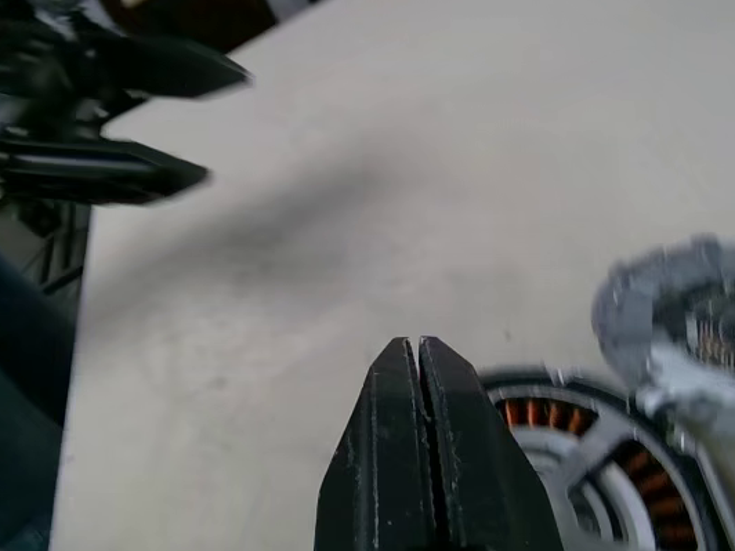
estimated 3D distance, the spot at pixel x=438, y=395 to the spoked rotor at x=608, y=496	70 mm
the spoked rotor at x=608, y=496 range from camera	122 mm
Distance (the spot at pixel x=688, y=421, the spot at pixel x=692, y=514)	26 mm
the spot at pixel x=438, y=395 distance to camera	77 mm
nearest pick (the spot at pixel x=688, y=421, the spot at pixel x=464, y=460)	the spot at pixel x=464, y=460
